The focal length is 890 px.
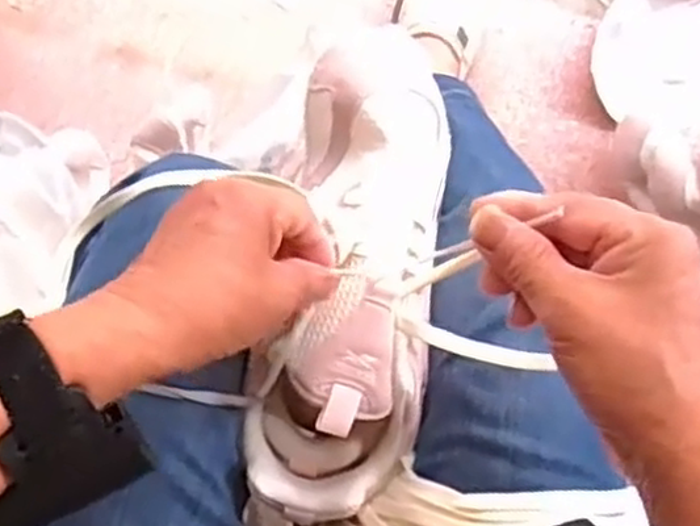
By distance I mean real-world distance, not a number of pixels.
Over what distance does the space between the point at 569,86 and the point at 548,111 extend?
3.5 centimetres

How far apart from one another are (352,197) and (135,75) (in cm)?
53.6

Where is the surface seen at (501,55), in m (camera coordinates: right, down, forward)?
(0.156, -0.213, 0.913)

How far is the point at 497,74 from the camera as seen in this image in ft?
2.99

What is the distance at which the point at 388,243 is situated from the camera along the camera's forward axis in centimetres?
44.2

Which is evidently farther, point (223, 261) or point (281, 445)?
point (281, 445)

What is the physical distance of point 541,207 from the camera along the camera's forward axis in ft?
1.09

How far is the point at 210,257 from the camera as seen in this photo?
341 millimetres

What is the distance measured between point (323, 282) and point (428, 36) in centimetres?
48.7

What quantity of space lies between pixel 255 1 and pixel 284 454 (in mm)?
595

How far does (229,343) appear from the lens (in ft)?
1.14

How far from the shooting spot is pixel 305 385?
16.59 inches

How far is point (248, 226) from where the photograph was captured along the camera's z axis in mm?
352

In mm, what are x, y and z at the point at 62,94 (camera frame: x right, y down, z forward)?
(-295, -173, 906)

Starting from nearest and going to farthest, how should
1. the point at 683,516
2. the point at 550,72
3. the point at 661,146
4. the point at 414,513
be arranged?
the point at 683,516, the point at 414,513, the point at 661,146, the point at 550,72

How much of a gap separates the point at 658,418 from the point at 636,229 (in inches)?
2.63

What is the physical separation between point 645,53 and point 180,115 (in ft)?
1.54

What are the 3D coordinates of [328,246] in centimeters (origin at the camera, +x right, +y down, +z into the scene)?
(-1.0, -0.8, 41.7)

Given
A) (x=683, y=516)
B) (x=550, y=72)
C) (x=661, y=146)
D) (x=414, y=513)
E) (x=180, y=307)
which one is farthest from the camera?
(x=550, y=72)

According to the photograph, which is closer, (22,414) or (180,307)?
(22,414)

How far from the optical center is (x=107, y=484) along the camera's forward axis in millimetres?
360

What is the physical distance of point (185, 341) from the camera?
0.33 meters

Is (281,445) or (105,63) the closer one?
(281,445)
